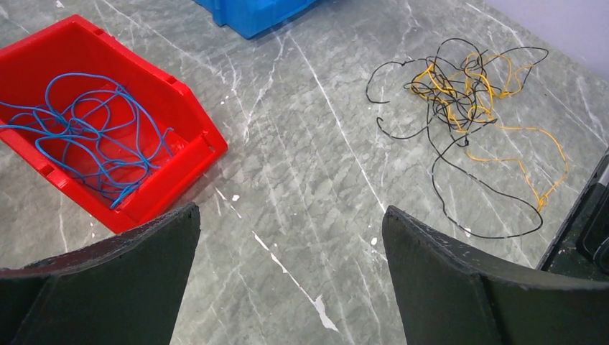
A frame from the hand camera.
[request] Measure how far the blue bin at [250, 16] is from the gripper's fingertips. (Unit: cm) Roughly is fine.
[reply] 31 cm
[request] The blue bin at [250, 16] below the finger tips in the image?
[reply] no
